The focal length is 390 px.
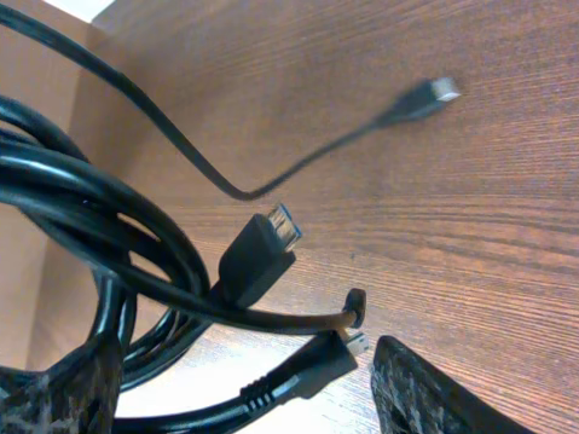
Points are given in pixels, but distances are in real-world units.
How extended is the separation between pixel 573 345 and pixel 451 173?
4.37 inches

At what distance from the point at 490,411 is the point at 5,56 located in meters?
0.902

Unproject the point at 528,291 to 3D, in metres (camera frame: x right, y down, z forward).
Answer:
(0.127, 0.040, 0.223)

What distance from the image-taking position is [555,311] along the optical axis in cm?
21.4

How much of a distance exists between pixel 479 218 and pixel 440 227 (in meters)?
0.023

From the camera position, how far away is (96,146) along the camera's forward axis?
2.169 feet

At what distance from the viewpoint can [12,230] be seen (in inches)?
27.67

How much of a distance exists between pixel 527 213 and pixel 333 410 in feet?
0.596

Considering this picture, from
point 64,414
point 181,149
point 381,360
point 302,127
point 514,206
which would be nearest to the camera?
point 64,414

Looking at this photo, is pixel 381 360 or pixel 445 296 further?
pixel 445 296

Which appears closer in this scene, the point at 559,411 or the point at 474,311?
the point at 559,411

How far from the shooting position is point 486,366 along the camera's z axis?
23.0 centimetres

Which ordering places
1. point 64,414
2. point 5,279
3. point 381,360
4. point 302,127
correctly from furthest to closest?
point 5,279 > point 302,127 > point 381,360 > point 64,414

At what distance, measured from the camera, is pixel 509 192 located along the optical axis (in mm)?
236

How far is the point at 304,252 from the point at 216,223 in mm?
121

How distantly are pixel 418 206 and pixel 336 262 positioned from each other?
0.074 meters

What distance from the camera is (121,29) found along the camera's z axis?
672mm

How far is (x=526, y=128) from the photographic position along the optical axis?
0.236 metres

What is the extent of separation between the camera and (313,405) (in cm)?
29.6

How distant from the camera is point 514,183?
0.235 meters

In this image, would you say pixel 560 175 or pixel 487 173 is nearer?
pixel 560 175

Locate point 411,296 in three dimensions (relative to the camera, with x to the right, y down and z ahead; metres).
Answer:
(0.078, 0.052, 0.263)

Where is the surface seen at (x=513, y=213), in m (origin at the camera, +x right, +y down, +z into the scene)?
(0.125, -0.002, 0.233)
